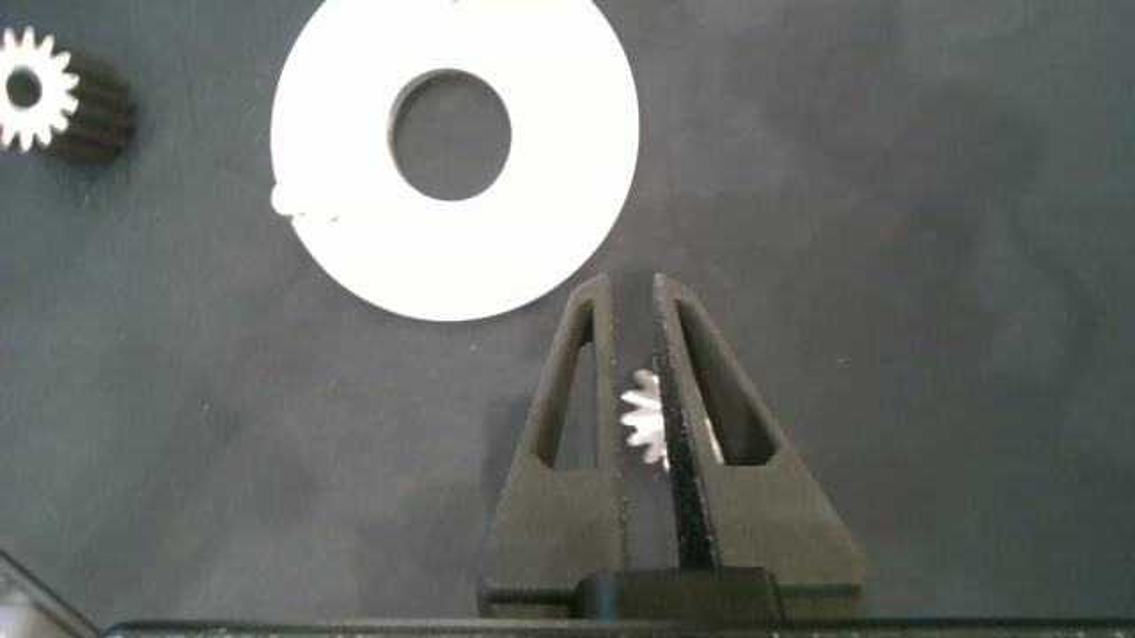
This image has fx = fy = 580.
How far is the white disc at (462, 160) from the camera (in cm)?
22.4
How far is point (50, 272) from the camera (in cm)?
23.9
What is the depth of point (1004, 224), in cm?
20.5
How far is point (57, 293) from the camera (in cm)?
23.9
